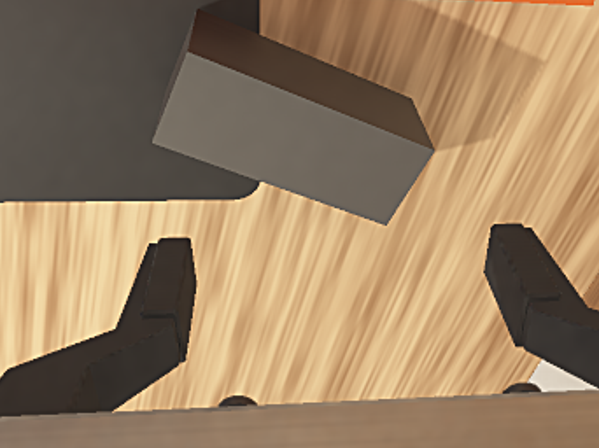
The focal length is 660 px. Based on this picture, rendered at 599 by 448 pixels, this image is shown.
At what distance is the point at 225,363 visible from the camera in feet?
1.091

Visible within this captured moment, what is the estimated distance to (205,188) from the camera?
0.888 ft

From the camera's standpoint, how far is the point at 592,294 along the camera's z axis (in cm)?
55.9

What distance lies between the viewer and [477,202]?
0.283 meters

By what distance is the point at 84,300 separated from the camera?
303mm

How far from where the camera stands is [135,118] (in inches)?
9.85

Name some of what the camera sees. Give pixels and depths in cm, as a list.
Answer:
- block (291, 121): 21.0 cm
